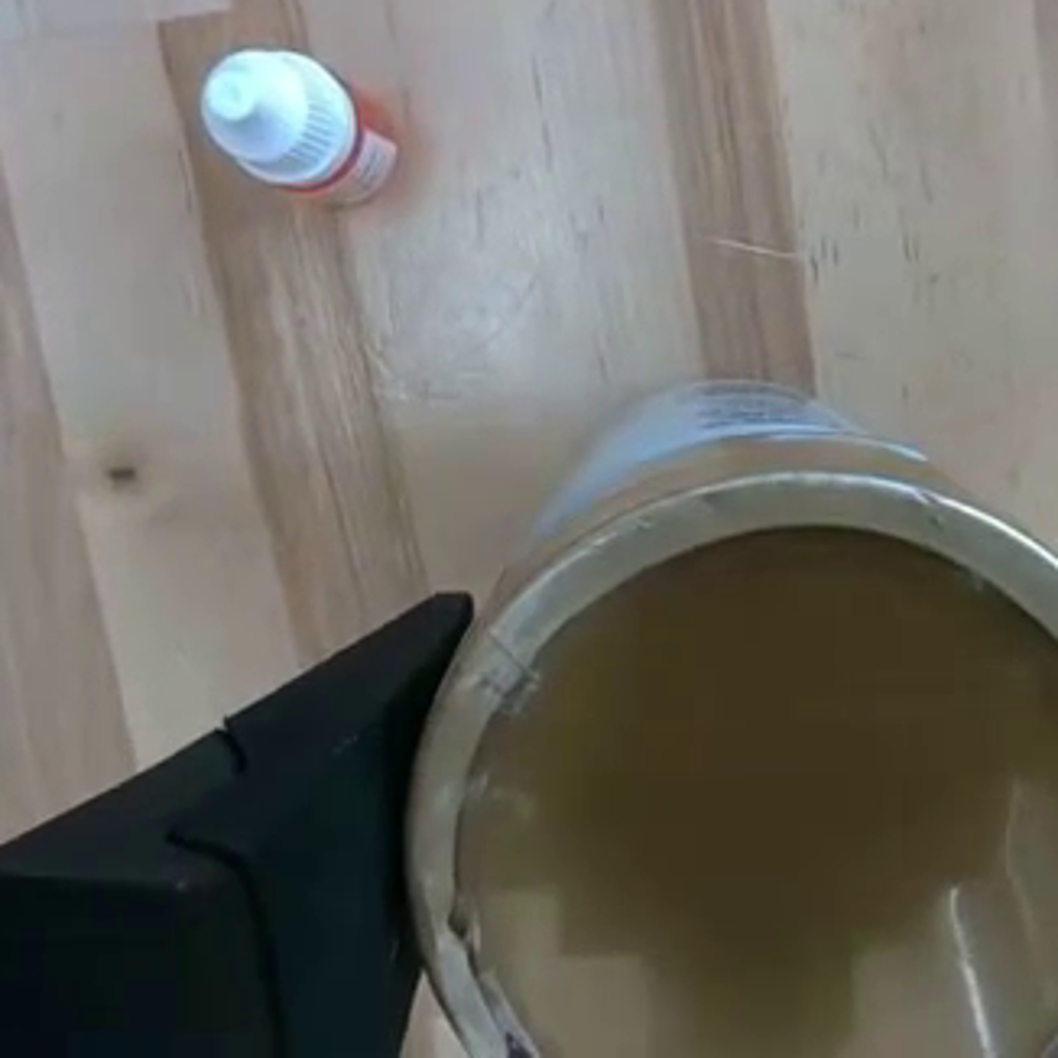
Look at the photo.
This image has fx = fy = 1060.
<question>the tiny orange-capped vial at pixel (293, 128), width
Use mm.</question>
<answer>17 millimeters</answer>
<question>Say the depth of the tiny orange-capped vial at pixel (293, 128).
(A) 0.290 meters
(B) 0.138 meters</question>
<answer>B</answer>
